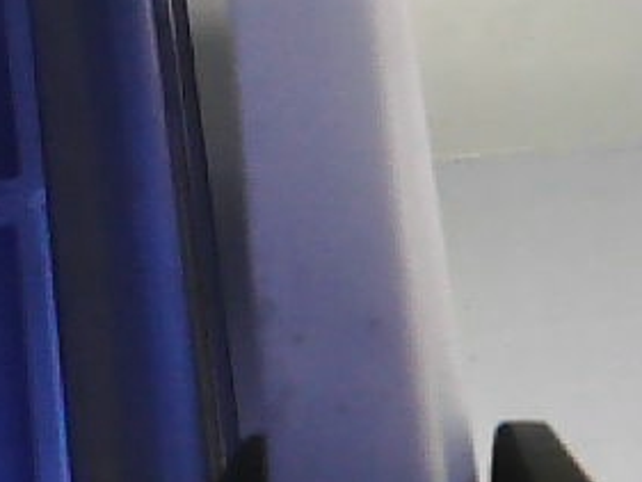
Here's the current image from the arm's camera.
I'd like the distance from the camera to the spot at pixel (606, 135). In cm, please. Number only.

33.6

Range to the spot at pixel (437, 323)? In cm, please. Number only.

9.7

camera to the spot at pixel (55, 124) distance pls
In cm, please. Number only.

32.4

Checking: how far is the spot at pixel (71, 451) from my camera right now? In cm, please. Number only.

29.6

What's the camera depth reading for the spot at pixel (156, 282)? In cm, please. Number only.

31.0

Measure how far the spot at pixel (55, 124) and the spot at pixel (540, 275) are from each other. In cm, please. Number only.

14.5

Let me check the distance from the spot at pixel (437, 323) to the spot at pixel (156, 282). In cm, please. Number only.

22.0

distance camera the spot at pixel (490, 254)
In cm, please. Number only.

33.0

